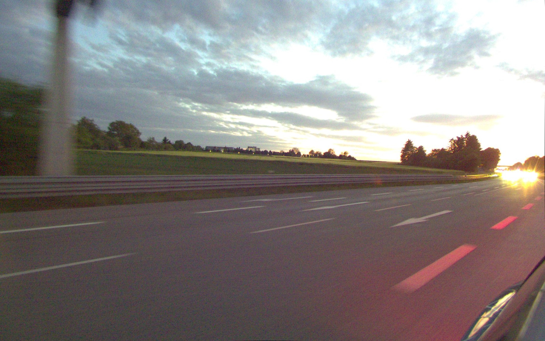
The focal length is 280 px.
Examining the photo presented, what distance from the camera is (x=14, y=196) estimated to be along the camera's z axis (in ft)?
32.2

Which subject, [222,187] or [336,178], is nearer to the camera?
[222,187]

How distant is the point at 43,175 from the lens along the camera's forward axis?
35.6ft

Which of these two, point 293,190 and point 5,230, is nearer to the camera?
point 5,230

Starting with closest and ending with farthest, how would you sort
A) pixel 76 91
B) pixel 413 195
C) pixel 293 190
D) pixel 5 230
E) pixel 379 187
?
pixel 5 230 → pixel 76 91 → pixel 413 195 → pixel 293 190 → pixel 379 187

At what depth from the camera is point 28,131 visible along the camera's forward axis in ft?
46.5

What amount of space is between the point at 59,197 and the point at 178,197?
15.7ft

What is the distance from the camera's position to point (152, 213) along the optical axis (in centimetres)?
930

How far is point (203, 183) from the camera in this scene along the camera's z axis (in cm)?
1473

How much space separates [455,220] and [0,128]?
57.8 ft

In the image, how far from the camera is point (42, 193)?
33.8ft

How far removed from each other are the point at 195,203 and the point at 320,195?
24.8ft

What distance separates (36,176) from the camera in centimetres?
1024

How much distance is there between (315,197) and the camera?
50.0 feet

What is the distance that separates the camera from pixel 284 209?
1035cm

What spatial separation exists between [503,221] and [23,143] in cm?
1836

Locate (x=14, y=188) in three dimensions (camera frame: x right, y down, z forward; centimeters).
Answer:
(-883, 72, 980)

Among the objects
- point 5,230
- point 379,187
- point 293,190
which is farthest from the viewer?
point 379,187

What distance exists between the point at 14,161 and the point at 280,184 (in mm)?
13288

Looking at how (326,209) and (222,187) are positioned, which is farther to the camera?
(222,187)

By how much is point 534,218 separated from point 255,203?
31.7 feet

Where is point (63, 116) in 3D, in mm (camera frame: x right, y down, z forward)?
(-8193, -1920, 11215)

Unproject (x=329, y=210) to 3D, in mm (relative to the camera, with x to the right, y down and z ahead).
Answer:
(2268, 1545, 10511)
